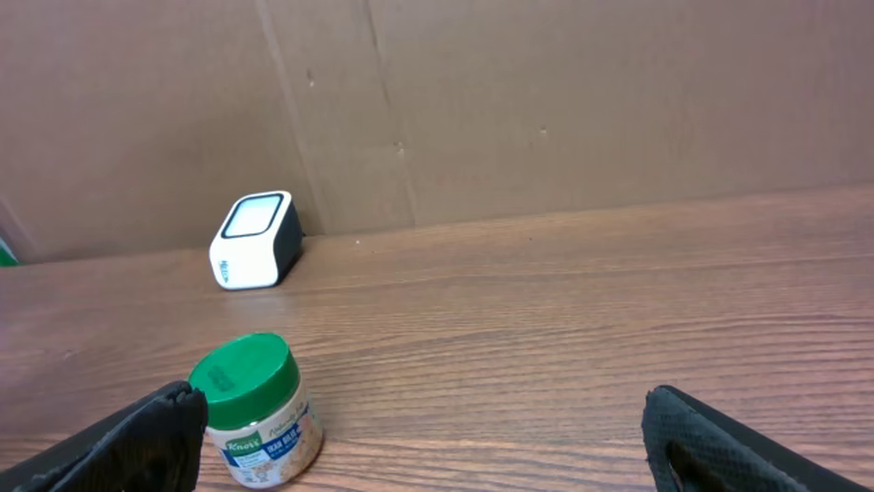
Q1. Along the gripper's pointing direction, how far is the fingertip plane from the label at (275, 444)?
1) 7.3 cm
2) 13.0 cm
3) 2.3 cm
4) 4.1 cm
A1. 2)

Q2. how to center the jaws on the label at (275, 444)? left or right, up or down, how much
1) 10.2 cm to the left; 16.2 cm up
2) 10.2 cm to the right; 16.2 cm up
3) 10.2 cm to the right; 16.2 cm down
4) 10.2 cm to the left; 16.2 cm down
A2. 4)

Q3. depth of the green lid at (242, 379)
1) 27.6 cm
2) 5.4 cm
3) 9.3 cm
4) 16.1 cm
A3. 1)

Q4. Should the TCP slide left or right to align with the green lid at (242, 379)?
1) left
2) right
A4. 1)

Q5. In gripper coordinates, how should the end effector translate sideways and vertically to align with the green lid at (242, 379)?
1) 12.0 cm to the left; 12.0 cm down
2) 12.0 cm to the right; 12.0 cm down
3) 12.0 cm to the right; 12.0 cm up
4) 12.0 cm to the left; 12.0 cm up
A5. 1)

